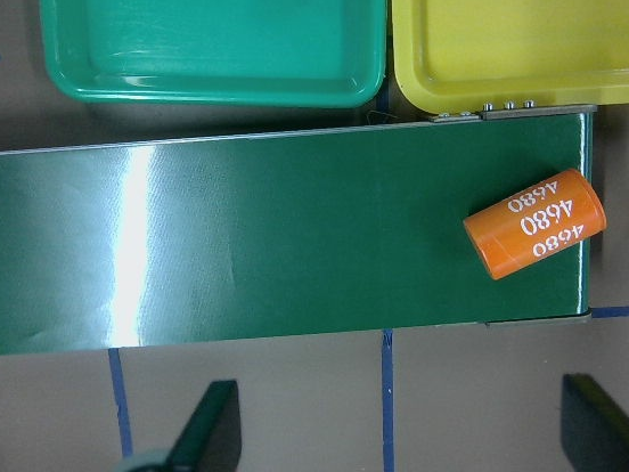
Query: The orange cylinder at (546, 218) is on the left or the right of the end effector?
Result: right
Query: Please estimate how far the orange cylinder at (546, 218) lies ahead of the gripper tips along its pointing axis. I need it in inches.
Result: 8
